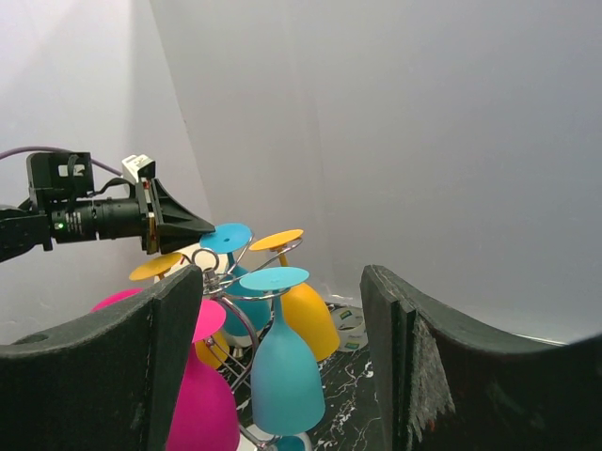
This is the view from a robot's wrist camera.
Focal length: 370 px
Measured in 3D, the distance from the spot at pixel (x=552, y=43) to the spot at pixel (x=46, y=399) is 72.1 cm.
Measured from the camera, the spot at pixel (x=198, y=388) is 36.7 cm away.
The distance between the camera and the spot at pixel (x=309, y=96) comes out to 81.4 cm.
